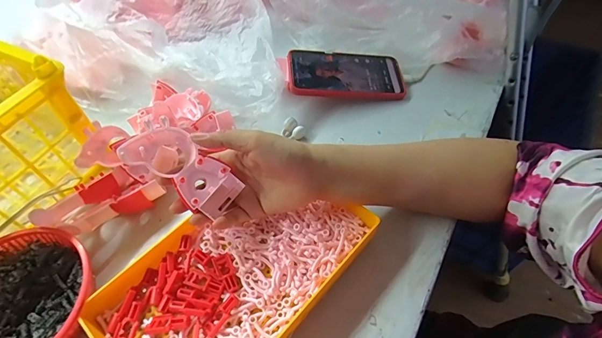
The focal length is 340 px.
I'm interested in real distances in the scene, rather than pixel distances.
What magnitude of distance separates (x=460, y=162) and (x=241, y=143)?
216mm

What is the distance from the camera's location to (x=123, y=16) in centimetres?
45.2

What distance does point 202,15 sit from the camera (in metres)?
0.535

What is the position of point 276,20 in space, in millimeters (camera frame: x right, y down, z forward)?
(-41, -249, 569)

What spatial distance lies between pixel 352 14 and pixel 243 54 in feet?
0.549

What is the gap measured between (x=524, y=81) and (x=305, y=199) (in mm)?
471

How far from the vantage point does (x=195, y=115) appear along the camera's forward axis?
1.452 ft

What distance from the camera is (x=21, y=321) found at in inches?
11.78

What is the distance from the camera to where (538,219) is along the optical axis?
1.018 feet

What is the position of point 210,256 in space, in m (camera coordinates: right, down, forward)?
(-0.089, 0.086, 0.334)

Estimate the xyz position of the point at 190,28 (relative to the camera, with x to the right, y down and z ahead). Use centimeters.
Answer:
(-16.9, -21.4, 52.0)

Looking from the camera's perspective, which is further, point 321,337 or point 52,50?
point 52,50

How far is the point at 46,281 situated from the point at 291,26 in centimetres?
48.2

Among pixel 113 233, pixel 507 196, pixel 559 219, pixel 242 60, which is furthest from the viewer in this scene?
pixel 242 60

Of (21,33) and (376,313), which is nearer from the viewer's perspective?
(376,313)

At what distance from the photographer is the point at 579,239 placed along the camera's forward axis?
0.268 meters

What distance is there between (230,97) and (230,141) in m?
0.176

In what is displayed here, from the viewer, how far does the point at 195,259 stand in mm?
333

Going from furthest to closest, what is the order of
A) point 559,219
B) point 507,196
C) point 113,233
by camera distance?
point 113,233 → point 507,196 → point 559,219

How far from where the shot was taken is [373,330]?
12.08 inches

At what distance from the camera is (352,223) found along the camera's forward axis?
1.134 feet

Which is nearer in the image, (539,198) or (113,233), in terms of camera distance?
(539,198)

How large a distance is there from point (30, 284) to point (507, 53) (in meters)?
0.609
